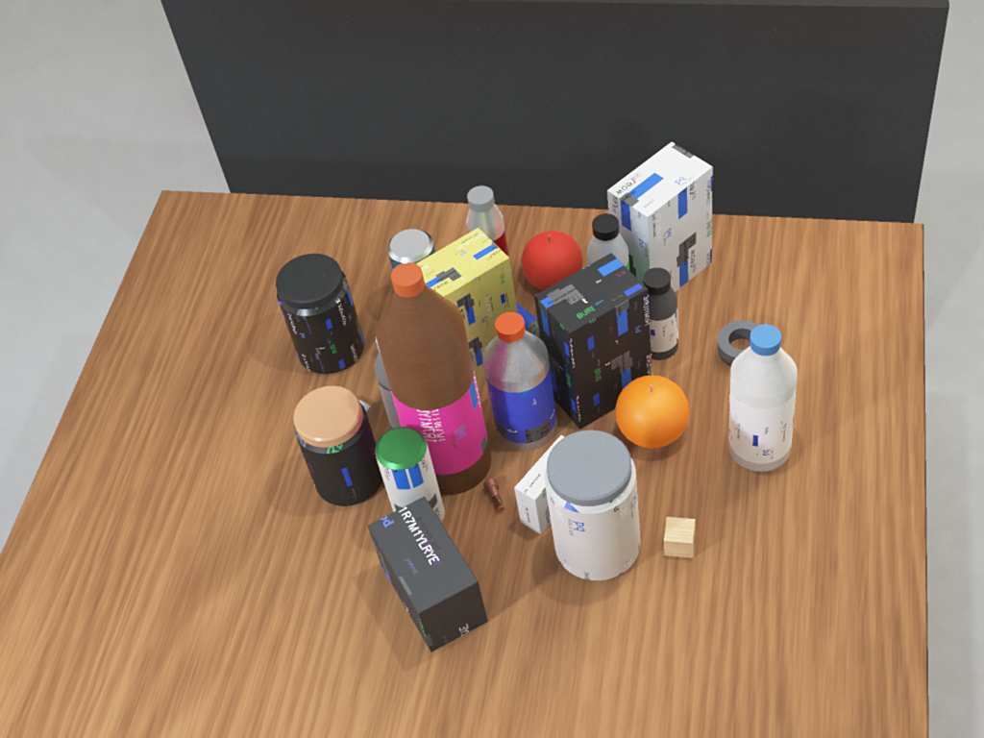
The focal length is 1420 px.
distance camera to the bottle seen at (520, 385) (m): 1.5
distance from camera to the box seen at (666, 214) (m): 1.6
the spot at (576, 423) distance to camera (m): 1.6
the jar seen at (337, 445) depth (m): 1.5
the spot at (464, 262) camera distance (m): 1.5
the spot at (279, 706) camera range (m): 1.4
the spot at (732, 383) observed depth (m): 1.4
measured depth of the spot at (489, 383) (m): 1.5
